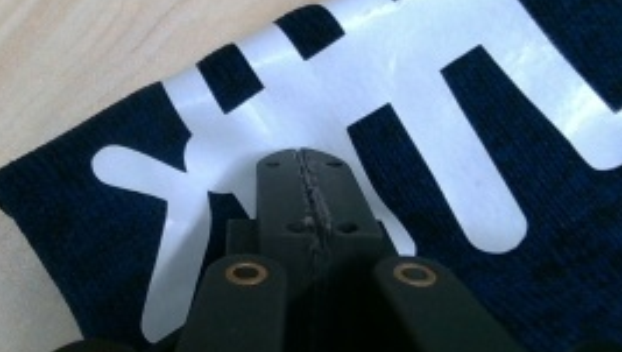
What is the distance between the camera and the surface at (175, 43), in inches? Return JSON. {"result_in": 5.3}
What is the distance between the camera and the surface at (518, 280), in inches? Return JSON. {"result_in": 4.6}
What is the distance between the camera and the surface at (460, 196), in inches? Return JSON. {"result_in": 4.6}
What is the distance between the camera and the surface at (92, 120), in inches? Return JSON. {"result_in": 3.9}
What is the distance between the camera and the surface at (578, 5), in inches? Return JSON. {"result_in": 5.1}
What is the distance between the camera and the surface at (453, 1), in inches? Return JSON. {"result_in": 5.0}
